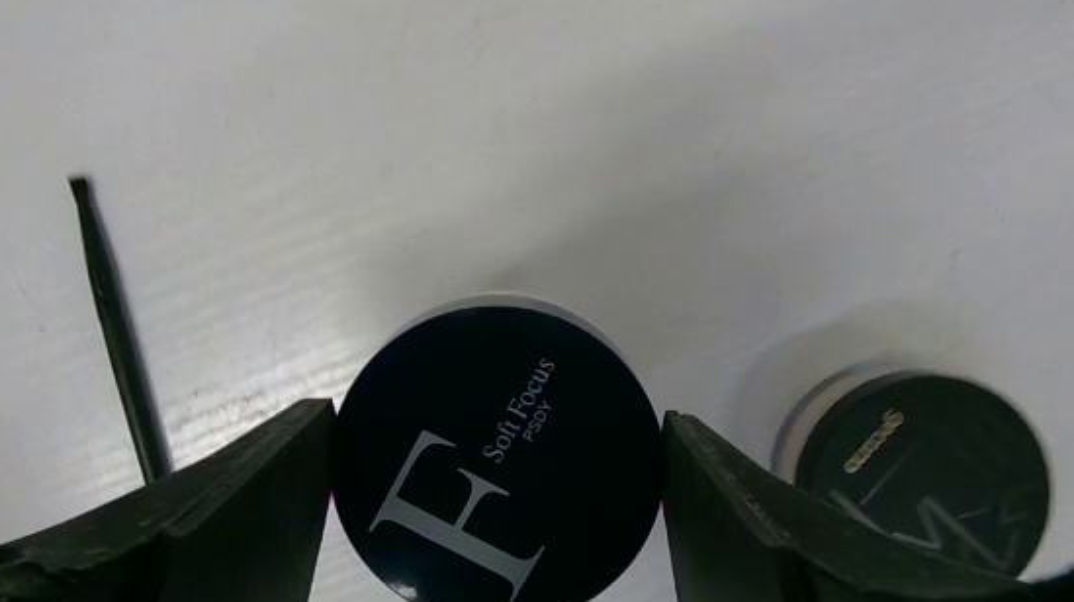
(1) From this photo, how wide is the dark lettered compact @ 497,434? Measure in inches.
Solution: 2.3 inches
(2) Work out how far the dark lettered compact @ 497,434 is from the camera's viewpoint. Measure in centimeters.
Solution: 13.8 centimeters
